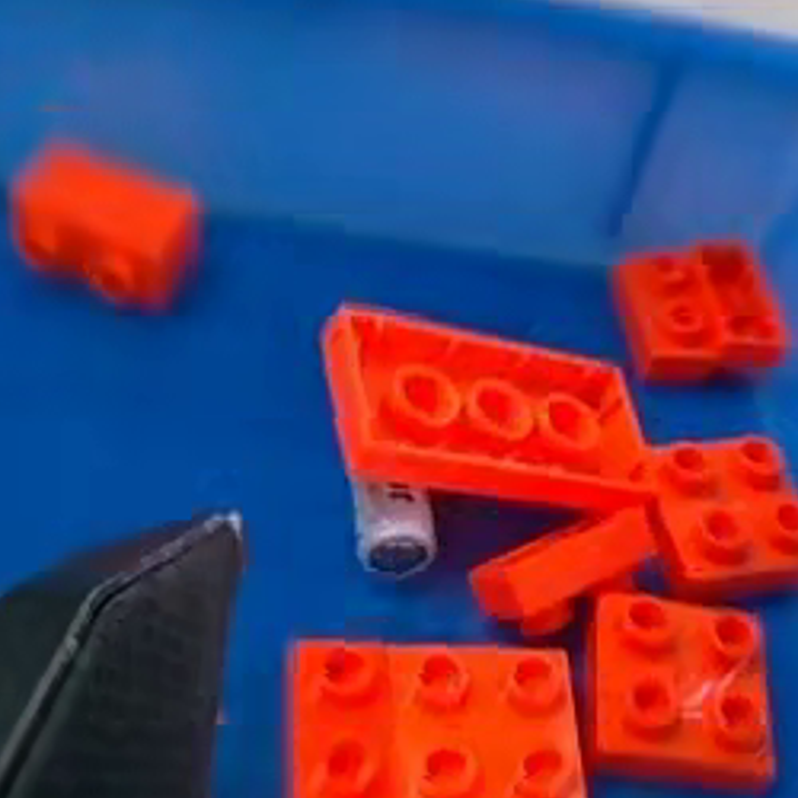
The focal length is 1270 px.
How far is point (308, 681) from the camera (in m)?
0.20
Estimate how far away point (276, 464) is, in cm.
23.4
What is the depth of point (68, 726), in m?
0.07
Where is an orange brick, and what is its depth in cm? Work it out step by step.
Pixel: (678, 675)
Edges: (678, 780), (689, 605)
Span in the image = sqrt((689 - 678)**2 + (780 - 605)**2) = 175 px
Physical span ~ 3.2 cm
Distance = focal length * physical span / span in the image = 1270 * 3.2 / 175 = 23.2 cm
